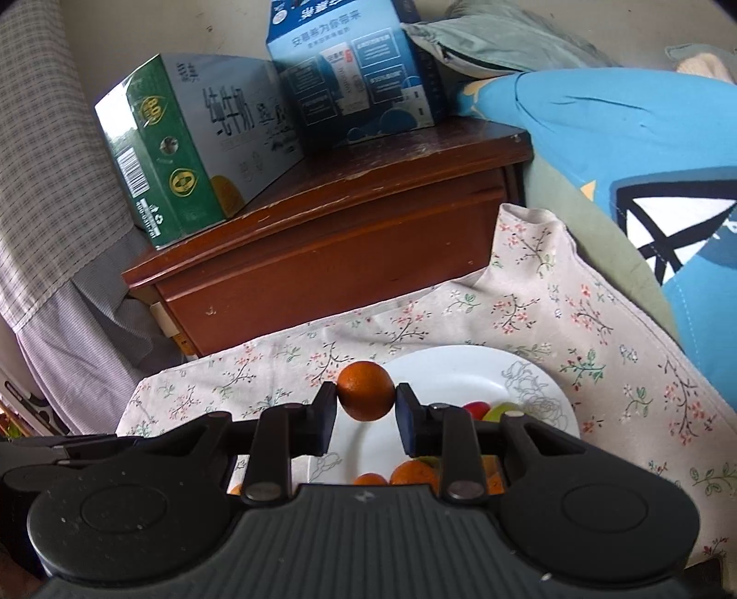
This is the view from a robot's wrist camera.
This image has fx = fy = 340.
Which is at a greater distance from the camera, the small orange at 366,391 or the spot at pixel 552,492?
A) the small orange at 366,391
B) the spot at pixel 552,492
A
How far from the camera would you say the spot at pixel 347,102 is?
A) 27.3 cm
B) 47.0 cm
B
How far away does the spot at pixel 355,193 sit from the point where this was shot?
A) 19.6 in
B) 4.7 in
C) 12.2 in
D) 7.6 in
C
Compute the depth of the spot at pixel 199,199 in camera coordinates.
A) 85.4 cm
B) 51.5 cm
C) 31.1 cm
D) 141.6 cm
C
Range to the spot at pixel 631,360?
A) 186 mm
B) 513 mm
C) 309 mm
A
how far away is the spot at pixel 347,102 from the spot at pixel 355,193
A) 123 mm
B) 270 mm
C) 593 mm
B
